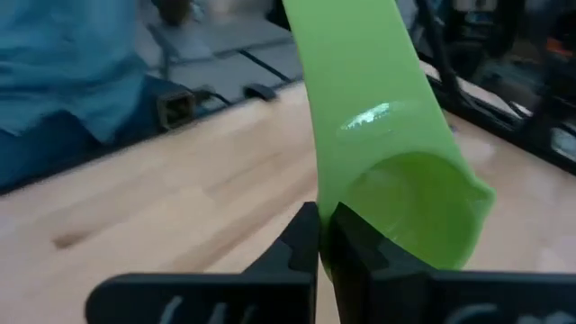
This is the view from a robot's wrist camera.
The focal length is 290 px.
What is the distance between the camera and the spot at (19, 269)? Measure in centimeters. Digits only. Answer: 23.4
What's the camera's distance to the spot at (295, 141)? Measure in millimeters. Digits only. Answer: 423
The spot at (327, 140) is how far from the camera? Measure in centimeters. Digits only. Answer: 10.0
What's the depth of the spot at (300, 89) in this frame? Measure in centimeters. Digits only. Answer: 54.9
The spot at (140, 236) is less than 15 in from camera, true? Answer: yep
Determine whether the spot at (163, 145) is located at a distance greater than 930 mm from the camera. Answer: nope
